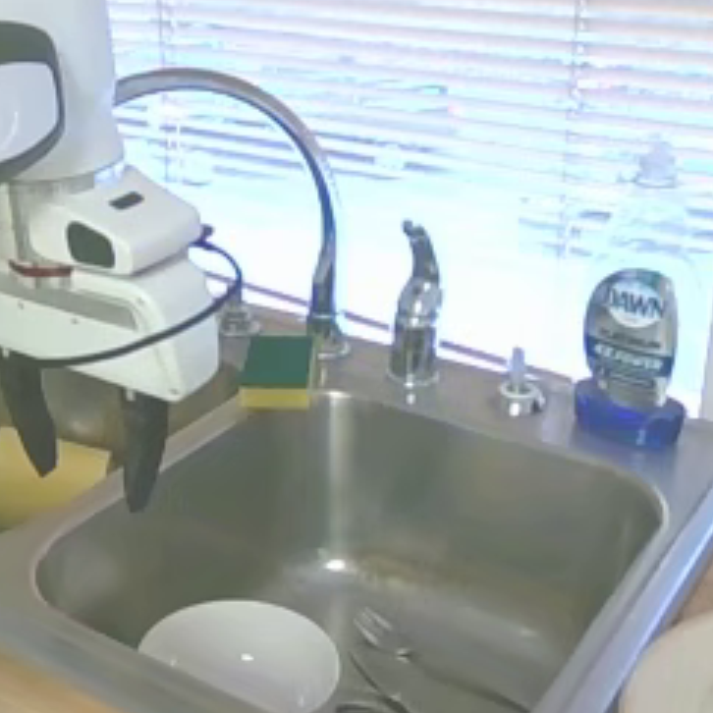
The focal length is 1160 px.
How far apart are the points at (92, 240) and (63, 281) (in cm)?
5.4
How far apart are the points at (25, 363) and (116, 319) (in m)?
0.110
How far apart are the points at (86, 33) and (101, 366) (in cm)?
18.8
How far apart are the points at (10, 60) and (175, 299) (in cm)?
15.6
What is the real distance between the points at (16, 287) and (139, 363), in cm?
10.2
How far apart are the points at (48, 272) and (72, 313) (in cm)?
2.9
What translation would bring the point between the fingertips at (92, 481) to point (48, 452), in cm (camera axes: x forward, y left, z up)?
1.7, 3.2, 1.8
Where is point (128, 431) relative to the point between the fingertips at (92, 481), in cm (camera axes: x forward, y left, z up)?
-6.1, -3.1, 3.6
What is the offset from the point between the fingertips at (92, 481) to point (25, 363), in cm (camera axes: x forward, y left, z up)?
-2.1, 4.0, 7.7
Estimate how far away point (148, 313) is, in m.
0.623
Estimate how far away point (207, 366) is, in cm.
65.9
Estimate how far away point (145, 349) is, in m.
0.646
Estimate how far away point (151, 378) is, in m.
0.653
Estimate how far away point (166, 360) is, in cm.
63.5
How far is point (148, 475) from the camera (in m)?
0.720
